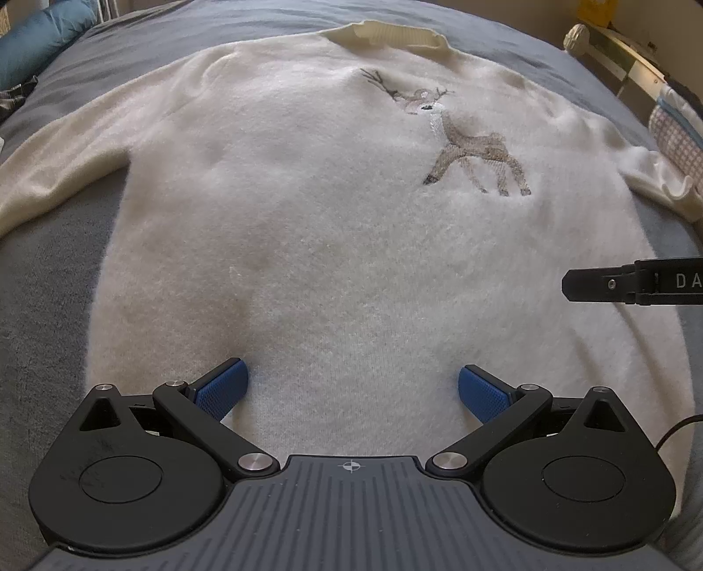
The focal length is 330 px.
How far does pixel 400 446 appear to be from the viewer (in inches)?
5.45

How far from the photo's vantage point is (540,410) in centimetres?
8.2

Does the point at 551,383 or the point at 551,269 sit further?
the point at 551,269

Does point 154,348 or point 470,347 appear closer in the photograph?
point 154,348

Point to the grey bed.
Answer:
[52, 271]

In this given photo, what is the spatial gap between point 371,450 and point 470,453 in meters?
0.08

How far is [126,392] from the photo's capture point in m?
0.13

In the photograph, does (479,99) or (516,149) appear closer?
(516,149)

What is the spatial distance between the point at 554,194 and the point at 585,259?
0.06 meters

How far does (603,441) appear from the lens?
0.06 m

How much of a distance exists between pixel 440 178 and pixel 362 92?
0.12 meters

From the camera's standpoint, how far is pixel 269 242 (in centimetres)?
17.7

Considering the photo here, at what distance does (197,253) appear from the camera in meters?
0.17

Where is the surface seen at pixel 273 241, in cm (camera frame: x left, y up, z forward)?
(4.3, 2.7, 17.7)

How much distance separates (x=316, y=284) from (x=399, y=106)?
20.0 cm

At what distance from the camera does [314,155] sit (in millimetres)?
213

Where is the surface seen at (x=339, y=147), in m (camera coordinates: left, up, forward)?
(0.009, 0.102, 0.220)

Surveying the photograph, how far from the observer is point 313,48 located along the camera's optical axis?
12.10 inches
